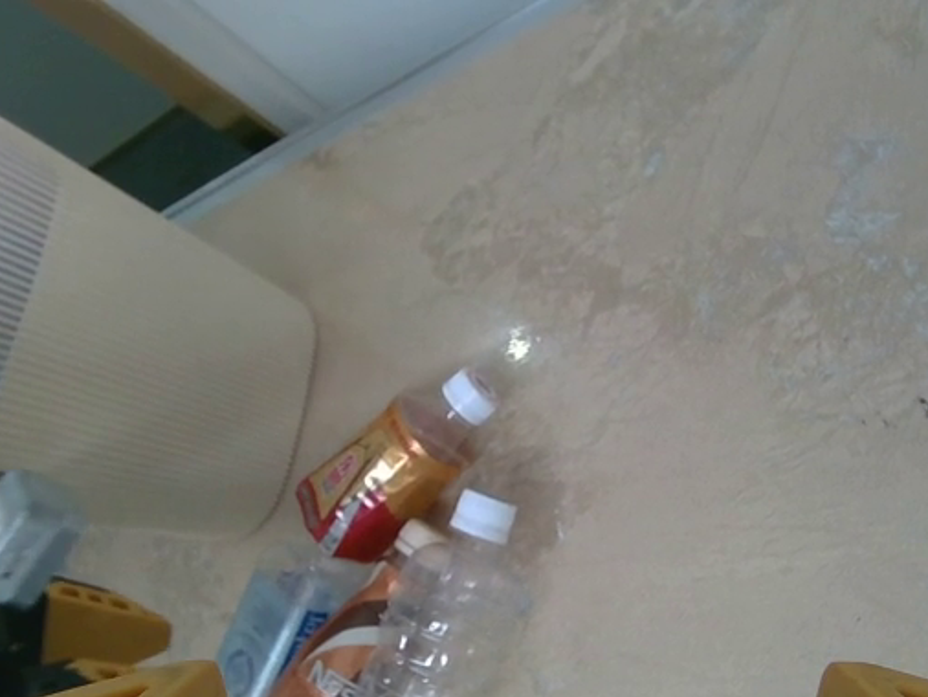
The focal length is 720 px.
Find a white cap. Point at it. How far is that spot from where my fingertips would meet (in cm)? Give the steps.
Where the fingertips would meet: at (519, 696), depth ≈ 9.4 cm
White cap: at (485, 518), depth ≈ 36.4 cm
Ahead = object depth - fingertip depth = 36.4 - 9.4 = 27.0 cm
Right of the fingertips ≈ -1.6 cm
Down from the fingertips ≈ 0.7 cm
Distance = sqrt(ahead^2 + right^2 + down^2) = sqrt(27.0^2 + (-1.6)^2 + 0.7^2) = 27.1 cm
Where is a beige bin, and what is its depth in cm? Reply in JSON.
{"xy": [112, 358], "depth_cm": 41.6}
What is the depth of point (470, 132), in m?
0.52
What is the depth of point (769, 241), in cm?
36.1
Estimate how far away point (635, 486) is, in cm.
36.8
